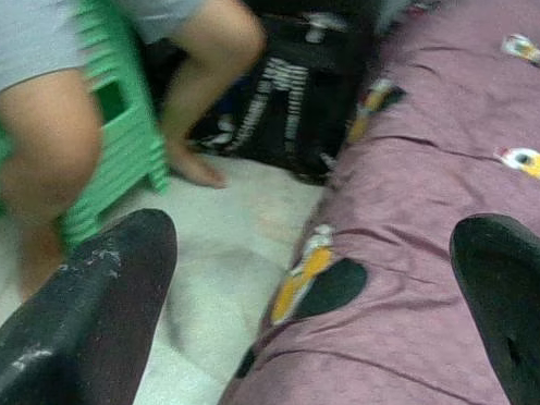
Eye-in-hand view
Distance, pixel (517, 331) to pixel (152, 324), in cm? Number only.
7
At what distance from the camera does pixel (517, 331) appear, in cm? Number only.
7
Does pixel (152, 324) or pixel (427, 44) sit farther from the camera?
pixel (427, 44)
does pixel (144, 262) sit closer to the lens than pixel (414, 348) does
Yep.
How far does pixel (413, 221) lie from the point of view of this shot, in cm? Number only.
58
How far from the camera would you say pixel (475, 372) is, in cm? Number only.
42
